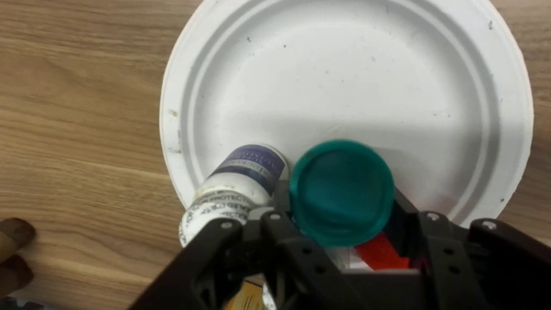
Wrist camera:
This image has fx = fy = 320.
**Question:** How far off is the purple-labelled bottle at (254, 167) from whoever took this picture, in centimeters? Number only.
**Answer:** 16.7

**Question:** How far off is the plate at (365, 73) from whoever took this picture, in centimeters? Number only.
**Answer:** 19.1

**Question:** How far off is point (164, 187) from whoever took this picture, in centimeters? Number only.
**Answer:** 24.7

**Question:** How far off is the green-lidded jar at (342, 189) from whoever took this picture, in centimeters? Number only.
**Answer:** 15.0

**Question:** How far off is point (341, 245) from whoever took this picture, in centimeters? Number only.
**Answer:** 14.9

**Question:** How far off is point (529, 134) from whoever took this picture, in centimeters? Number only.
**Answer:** 16.7

